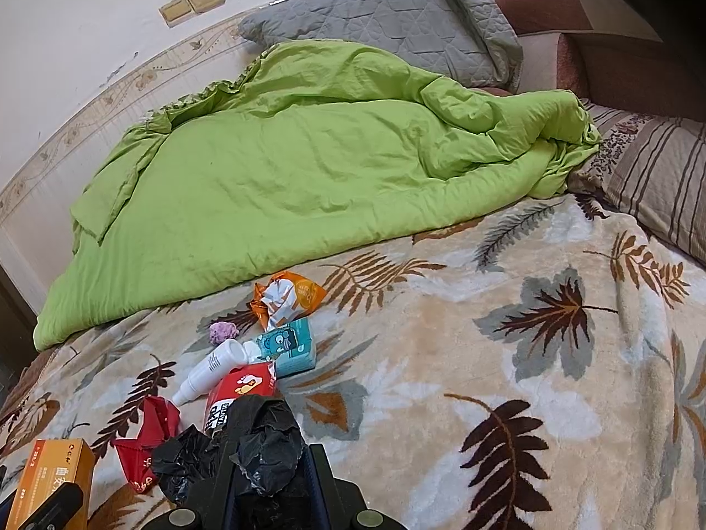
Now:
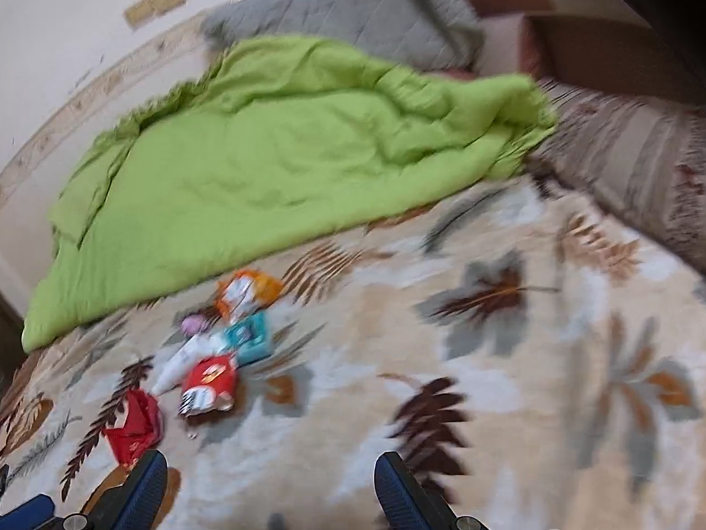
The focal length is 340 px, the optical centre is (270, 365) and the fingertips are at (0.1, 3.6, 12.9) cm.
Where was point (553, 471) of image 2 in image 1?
[634, 503]
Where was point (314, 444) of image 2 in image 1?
[373, 474]
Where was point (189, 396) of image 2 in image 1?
[220, 409]
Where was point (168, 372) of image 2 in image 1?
[193, 379]
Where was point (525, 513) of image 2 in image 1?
out of view
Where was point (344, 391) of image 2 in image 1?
[405, 412]
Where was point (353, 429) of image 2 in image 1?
[418, 457]
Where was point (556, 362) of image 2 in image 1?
[627, 386]
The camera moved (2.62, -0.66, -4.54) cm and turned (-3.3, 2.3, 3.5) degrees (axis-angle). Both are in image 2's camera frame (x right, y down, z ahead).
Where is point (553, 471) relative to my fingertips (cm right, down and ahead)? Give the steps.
Match in image 1: (634, 503)
Lens distortion: too large to triangulate
Estimated depth ≈ 14.7 cm
Right of the camera ≈ 17.4 cm
Down from the camera ≈ 6.5 cm
Offset = (right, down, depth) - fingertips = (17.4, 6.5, 14.7) - (0.1, 3.6, 12.9) = (17.3, 2.9, 1.8) cm
Would the fingertips close on that exact spot? no
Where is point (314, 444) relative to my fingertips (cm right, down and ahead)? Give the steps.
Match in image 1: (373, 474)
Lens distortion: too large to triangulate
Estimated depth ≈ 25.1 cm
Right of the camera ≈ 3.3 cm
Down from the camera ≈ 6.0 cm
Offset = (right, down, depth) - fingertips = (3.3, 6.0, 25.1) - (0.1, 3.6, 12.9) = (3.2, 2.4, 12.2) cm
Would the fingertips close on that exact spot? no
